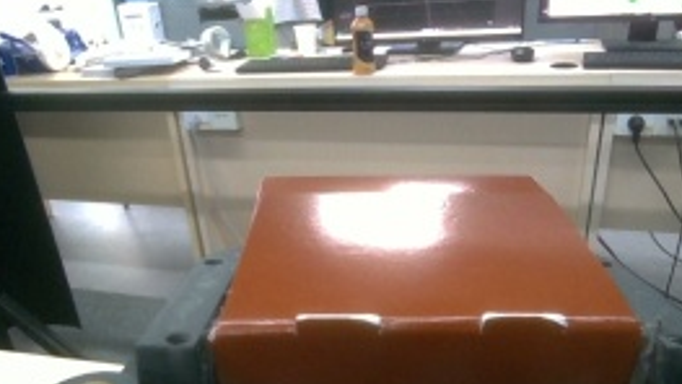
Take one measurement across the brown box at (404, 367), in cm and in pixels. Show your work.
Real size ≈ 5.3 cm
Edge pixels: (216, 367), (631, 367)
Size in pixels = 631 − 216 = 415 px
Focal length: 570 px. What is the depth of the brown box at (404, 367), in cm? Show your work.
Depth = focal length × real size ÷ size in pixels = 570 × 5.3 ÷ 415 = 7.3 cm
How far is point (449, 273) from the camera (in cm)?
7.7
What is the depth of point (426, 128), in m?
1.495
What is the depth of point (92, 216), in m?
2.592
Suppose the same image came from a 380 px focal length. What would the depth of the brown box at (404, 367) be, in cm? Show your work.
Depth = focal length × real size ÷ size in pixels = 380 × 5.3 ÷ 415 = 4.9 cm
